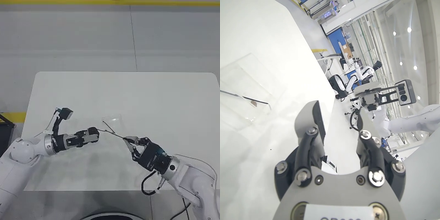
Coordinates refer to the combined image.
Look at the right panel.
Input: For this image, determine the depth of the surface at <428, 48>.
Output: 3.09 m, roughly.
Input: Estimate the camera's range to the surface at <248, 195>.
Output: 0.15 m, roughly.
Input: I need the actual distance from the surface at <423, 62> to the surface at <313, 25>, not the on-screen one.
Output: About 4.66 m apart.
Input: So how far away from us is the surface at <423, 62> in this picture?
Output: Roughly 3.52 m.
